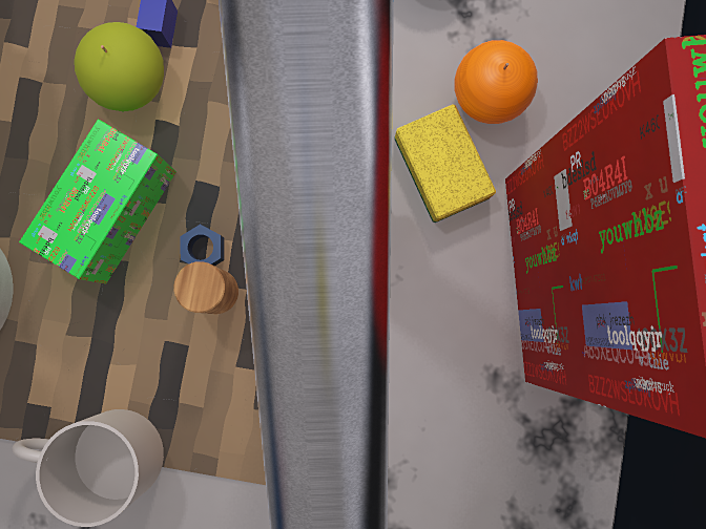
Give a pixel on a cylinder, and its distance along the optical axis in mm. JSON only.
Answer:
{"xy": [205, 289], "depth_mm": 567}

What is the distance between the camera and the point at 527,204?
0.59 meters

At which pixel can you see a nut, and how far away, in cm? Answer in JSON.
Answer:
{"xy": [193, 237], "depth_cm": 63.5}

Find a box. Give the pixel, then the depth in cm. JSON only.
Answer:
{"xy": [99, 205], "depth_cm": 58.2}

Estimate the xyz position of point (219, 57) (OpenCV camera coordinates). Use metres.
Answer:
(-0.135, -0.209, 0.668)

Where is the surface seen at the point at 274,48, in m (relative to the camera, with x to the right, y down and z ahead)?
(-0.025, -0.068, 0.208)

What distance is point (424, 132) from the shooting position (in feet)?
2.09

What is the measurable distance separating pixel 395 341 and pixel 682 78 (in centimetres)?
37.4

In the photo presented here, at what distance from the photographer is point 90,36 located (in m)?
0.60

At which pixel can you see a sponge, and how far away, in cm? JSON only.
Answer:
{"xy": [443, 163], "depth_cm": 63.5}

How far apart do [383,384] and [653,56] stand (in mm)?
225

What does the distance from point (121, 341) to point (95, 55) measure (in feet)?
0.88

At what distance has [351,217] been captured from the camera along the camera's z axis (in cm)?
23.6

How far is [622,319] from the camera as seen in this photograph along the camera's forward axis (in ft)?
1.36

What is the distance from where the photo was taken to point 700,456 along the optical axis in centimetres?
63.9

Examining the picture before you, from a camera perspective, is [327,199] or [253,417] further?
[253,417]

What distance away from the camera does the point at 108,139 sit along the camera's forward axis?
58.7cm

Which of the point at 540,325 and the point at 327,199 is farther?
the point at 540,325

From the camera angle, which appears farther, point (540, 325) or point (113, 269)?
point (113, 269)

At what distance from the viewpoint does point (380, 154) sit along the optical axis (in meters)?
0.24

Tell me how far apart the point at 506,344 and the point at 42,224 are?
44.3 centimetres
